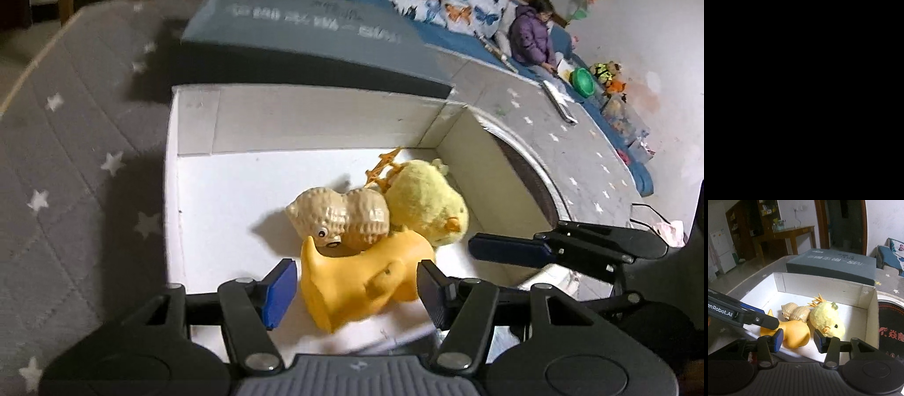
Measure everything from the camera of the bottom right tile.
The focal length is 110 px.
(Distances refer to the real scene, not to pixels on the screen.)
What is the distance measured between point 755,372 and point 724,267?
3.55 meters

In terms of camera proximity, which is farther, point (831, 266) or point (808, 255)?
point (808, 255)

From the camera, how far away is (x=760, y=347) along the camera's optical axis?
7.0 centimetres

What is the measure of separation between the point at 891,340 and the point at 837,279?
17.9 centimetres

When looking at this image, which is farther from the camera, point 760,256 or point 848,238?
point 848,238

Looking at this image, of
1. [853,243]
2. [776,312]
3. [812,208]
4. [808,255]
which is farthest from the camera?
[853,243]

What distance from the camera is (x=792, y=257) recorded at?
605 millimetres

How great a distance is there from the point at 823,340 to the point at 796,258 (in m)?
0.32

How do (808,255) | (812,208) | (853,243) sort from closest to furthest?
(808,255)
(812,208)
(853,243)

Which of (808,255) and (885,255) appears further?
(885,255)

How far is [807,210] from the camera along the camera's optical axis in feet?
5.07

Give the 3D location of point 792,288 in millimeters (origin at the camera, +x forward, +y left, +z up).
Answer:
(304, 37, 25)

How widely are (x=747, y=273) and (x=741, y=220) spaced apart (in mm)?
1850

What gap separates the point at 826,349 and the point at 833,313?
87 millimetres

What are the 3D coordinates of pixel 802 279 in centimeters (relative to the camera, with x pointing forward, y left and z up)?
(27.0, 0.8, 4.6)

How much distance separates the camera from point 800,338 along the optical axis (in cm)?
15.7

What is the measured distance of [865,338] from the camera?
0.609ft

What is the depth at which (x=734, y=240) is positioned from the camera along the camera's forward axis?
2.77 meters

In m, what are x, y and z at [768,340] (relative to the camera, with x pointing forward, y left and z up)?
(0.090, 0.032, -0.037)

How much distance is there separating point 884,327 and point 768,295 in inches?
12.15

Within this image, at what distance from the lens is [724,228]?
7.472ft

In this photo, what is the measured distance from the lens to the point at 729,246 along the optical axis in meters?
2.59

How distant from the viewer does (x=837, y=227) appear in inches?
111.09
